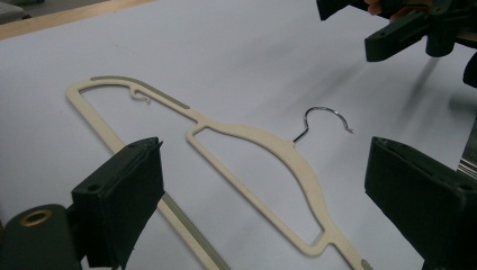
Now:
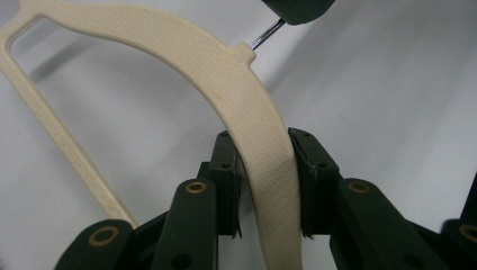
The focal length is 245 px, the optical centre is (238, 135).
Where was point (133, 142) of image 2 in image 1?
[252, 168]
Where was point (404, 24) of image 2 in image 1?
[391, 124]
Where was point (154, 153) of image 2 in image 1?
[262, 174]
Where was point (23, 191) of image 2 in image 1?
[203, 184]
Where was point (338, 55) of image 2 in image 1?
[354, 137]
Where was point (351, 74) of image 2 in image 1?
[362, 147]
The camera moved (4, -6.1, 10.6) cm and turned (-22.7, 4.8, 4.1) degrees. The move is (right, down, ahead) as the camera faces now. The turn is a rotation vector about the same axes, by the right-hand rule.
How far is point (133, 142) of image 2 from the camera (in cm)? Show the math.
Match in image 1: (252, 168)
Lens distortion: small
Corrected for the turn = (252, 168) rotated by (22.7, -4.8, -4.1) degrees = (230, 69)
Disparity in x = 230 - 133 = 97 px
Pixels from centre = 230 - 238 = -8 px
Depth = (focal length · move right - pixels from centre · move ahead) / disparity = (245 · 4 - (-8) · 10.6) / 97 = (980 - (-84.8)) / 97 = 1064.8 / 97 = 11.0 cm
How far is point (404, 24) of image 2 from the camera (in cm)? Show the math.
Match in image 1: (391, 124)
Lens distortion: small
Corrected for the turn = (391, 124) rotated by (22.7, -4.8, -4.1) degrees = (374, 11)
Disparity in x = 374 - 404 = -30 px
Pixels from centre = 374 - 238 = 136 px
Depth = (focal length · move right - pixels from centre · move ahead) / disparity = (245 · 4 - 136 · 10.6) / (-30) = (980 - 1441.6) / (-30) = -461.6 / (-30) = 15.4 cm
